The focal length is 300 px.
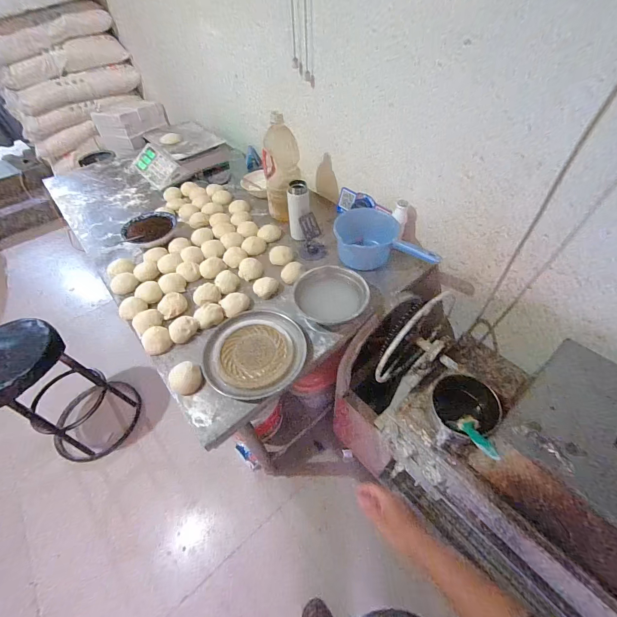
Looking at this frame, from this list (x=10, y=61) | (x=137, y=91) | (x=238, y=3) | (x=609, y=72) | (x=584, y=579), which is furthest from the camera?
(x=137, y=91)

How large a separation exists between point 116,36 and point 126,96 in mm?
319

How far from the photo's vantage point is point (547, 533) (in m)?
0.588

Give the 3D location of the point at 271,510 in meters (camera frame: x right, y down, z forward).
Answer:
(-0.145, 0.794, 1.185)

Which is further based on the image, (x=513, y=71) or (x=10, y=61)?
(x=10, y=61)

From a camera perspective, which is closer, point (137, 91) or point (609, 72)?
point (609, 72)

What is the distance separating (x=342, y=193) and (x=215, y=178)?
24.45 inches

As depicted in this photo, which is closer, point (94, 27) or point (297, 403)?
point (297, 403)

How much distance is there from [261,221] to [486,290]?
759 mm

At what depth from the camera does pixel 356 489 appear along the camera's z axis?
119.8 cm

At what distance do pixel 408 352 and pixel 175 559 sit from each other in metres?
1.134

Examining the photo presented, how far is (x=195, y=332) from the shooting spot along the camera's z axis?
2.496 feet

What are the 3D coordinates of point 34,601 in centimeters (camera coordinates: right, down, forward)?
(-95.6, 102.2, 105.2)

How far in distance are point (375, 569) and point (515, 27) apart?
1.501 metres

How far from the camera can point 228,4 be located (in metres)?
1.036

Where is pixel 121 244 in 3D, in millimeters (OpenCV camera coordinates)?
(-655, -225, 1054)

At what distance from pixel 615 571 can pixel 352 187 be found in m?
1.079

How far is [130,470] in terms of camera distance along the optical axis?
1.316 metres

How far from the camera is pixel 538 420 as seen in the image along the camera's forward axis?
533 mm

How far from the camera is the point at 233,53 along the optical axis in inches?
45.88

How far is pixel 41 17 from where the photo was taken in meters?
1.716

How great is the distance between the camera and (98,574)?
1.106 meters

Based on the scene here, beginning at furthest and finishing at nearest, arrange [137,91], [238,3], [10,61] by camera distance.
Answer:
[137,91], [10,61], [238,3]
